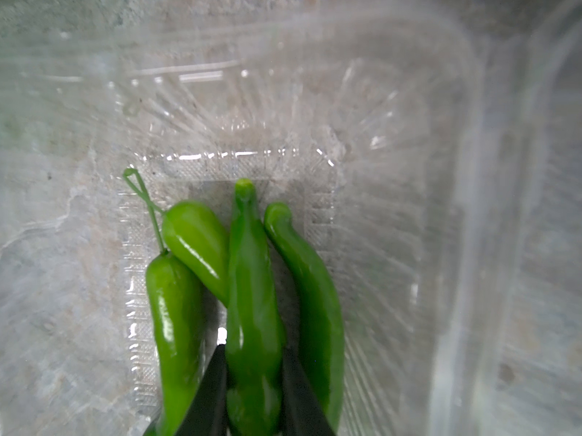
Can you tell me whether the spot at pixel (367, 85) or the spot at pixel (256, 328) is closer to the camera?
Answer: the spot at pixel (256, 328)
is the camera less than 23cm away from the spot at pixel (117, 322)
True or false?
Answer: true
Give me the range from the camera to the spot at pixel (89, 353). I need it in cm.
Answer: 12.0cm
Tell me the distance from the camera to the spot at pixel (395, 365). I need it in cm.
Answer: 11.6cm
